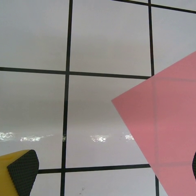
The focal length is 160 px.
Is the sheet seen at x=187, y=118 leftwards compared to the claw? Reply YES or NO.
NO
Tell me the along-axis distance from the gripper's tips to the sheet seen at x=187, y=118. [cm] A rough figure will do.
Approximately 10 cm
